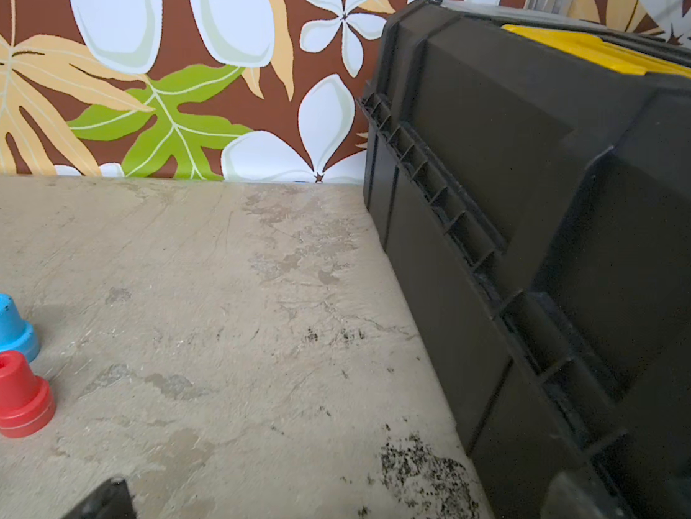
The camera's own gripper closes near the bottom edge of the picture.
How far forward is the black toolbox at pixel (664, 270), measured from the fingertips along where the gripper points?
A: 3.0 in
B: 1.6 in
B: 1.6 in
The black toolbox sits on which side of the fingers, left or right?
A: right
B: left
A: right
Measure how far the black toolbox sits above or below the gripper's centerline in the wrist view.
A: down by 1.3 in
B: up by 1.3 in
B: up by 1.3 in
